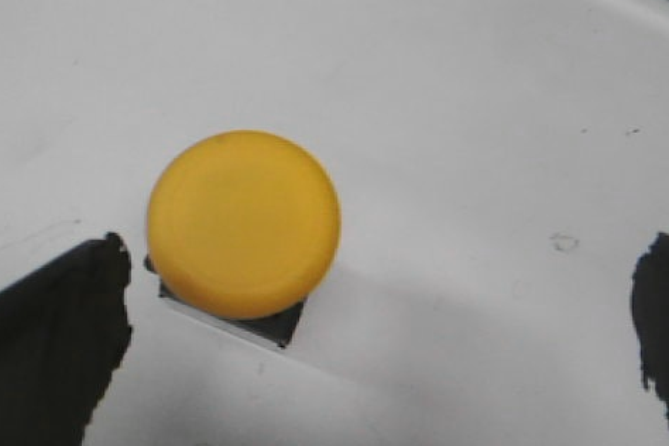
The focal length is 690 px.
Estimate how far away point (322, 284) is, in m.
0.209
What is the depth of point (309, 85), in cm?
23.4
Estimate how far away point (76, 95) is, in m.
0.217
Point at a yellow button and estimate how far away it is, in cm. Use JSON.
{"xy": [242, 215], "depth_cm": 13.8}
